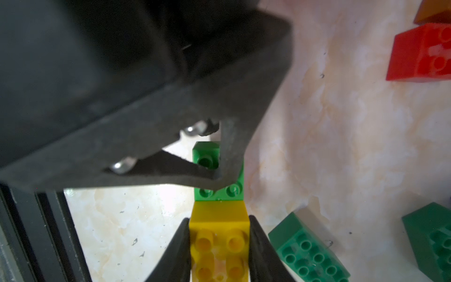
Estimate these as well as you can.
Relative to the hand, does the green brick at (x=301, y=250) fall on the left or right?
right
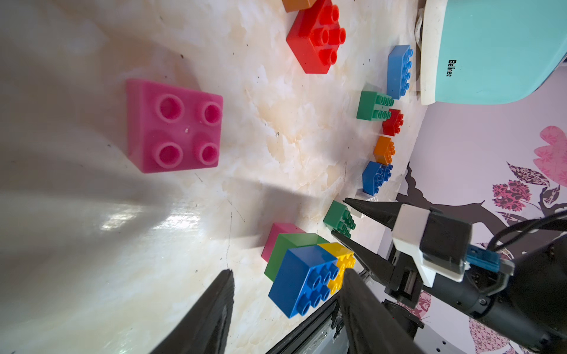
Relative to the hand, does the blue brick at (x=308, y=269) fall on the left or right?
right
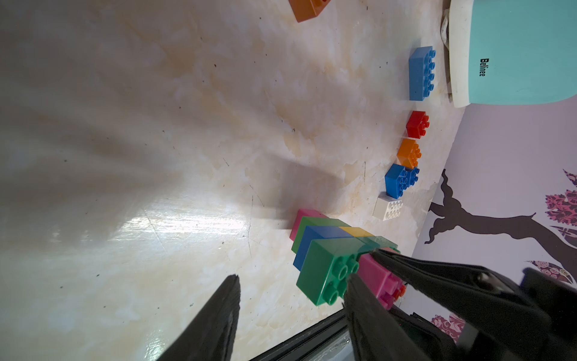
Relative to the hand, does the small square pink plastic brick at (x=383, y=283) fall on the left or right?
right
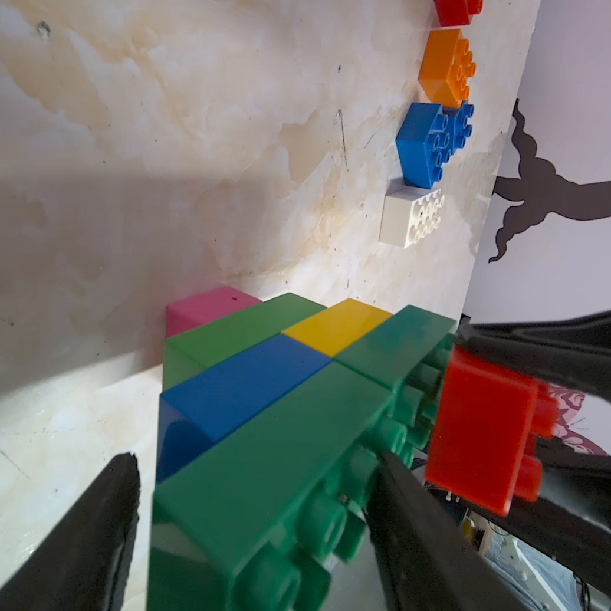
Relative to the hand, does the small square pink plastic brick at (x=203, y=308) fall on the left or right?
left
